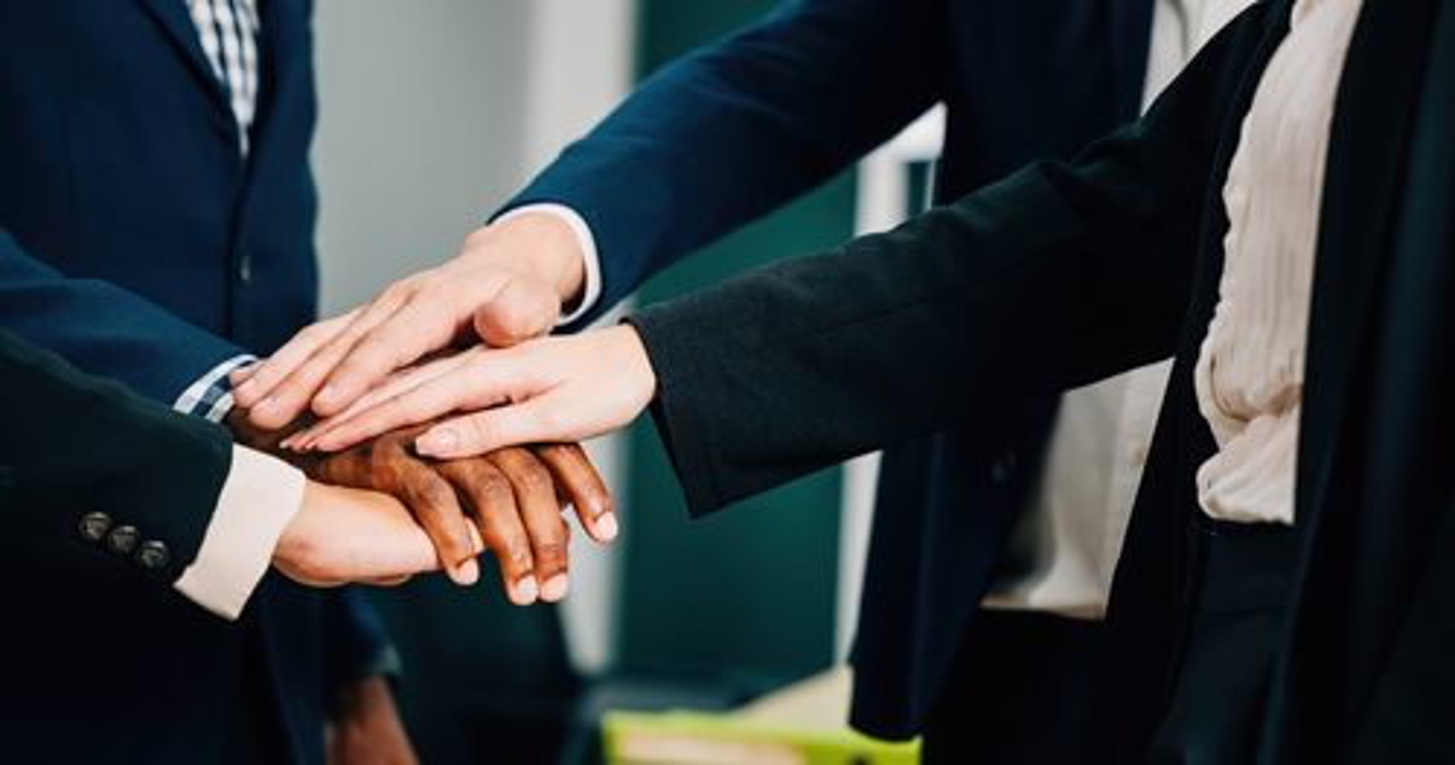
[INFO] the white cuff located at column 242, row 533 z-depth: 129 cm.
